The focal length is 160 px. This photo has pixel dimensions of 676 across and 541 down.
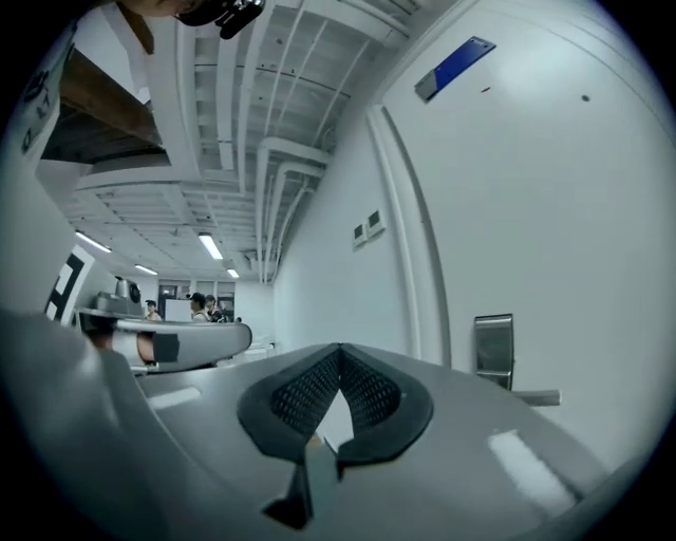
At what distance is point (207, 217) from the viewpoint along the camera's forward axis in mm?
2013

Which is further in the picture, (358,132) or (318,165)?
(318,165)

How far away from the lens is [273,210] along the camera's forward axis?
5.052ft

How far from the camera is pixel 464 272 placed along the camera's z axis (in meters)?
0.288

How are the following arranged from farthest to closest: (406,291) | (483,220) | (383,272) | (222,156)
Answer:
(222,156) > (383,272) > (406,291) > (483,220)

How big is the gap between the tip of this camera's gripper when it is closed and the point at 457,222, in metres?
0.361

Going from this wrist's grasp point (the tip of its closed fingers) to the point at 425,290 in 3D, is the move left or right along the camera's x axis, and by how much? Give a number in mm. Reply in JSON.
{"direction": "right", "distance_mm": 218}

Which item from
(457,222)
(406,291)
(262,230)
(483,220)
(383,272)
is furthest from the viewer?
(262,230)

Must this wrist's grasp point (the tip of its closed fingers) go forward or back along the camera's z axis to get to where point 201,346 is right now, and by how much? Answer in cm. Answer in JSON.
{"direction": "back", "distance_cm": 2.1}

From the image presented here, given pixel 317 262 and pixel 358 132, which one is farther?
pixel 317 262

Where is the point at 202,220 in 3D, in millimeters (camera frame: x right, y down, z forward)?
(-2203, -754, 2006)

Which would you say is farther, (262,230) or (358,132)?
(262,230)

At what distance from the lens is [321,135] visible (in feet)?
3.242

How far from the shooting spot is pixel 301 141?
44.84 inches

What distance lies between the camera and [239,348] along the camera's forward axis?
0.107 meters

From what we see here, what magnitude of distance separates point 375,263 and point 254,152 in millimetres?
1479

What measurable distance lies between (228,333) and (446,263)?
400mm

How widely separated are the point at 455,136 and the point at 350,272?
0.628 metres

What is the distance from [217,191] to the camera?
1.202m

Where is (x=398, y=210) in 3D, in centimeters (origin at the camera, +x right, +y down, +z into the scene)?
(17.3, -17.3, 45.3)

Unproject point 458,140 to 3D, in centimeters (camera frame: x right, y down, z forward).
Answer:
(28.5, -31.0, 27.2)

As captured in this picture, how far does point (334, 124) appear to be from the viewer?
0.996m

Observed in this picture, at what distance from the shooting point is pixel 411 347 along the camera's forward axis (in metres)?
0.408

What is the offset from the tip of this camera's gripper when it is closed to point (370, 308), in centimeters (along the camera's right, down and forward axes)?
(11.7, 10.1, 49.2)

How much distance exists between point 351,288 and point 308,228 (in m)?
0.879

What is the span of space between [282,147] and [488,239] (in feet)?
3.772

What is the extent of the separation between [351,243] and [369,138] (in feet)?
1.664
